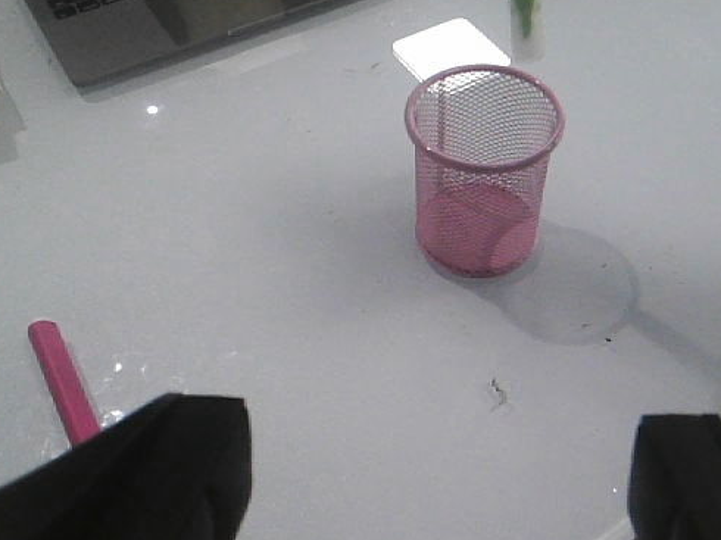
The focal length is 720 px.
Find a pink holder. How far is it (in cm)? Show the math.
Location: (483, 122)
Endpoints: (479, 66), (500, 274)
Apparent size = √((500 - 479)² + (274 - 66)²) = 209 px
Actual size ≈ 12.6 cm
Distance from the camera = focal length · actual size / apparent size = 720 · 12.6 / 209 = 43.4 cm
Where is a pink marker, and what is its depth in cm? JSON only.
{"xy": [74, 408], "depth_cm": 38.6}
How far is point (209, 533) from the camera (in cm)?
9.1
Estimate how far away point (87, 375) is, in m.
0.412
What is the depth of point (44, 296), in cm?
44.5
